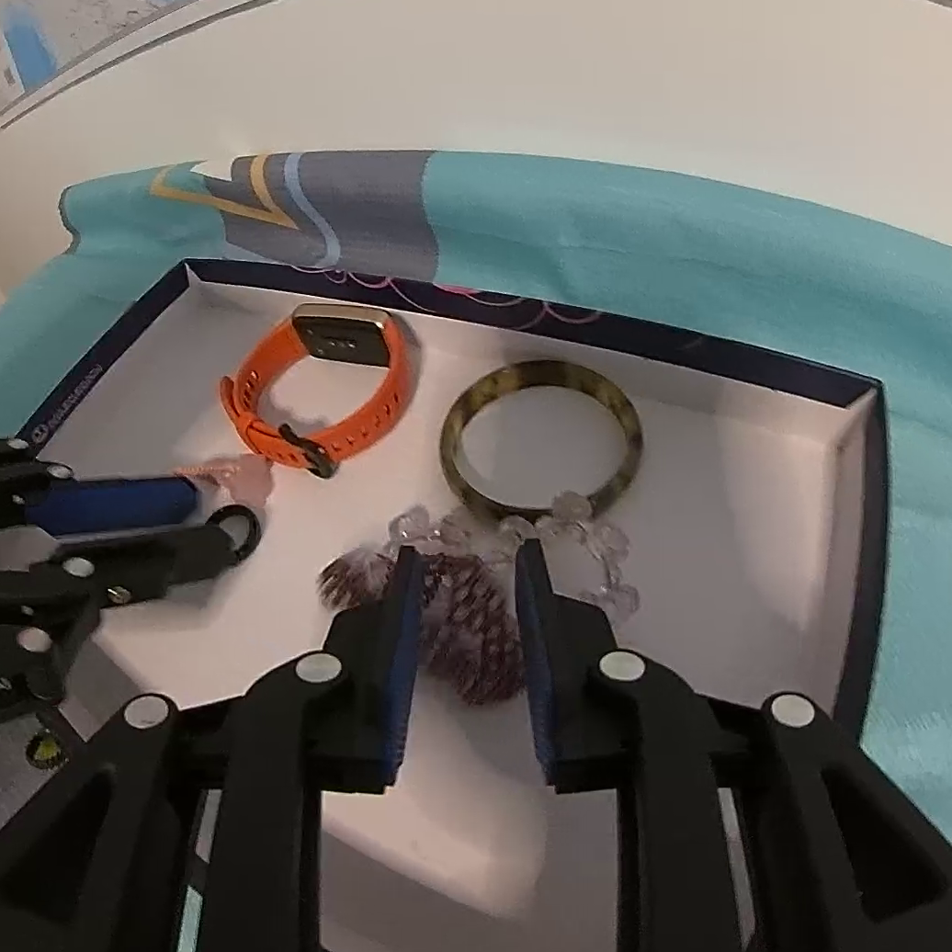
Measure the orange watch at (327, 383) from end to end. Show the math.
Real size ≈ 6.6 cm
Edges: (253, 451), (395, 322)
Size in pixels = √((395 - 253)² + (451 - 322)²) = 192 px
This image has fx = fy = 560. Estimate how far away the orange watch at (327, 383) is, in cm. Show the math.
Depth = focal length × real size / size in pixels = 560 × 6.6 / 192 = 19.2 cm
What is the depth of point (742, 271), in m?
0.190
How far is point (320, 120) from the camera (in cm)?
26.3
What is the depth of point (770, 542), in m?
0.140
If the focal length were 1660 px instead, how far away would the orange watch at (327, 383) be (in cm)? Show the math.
Depth = focal length × real size / size in pixels = 1660 × 6.6 / 192 = 57.1 cm
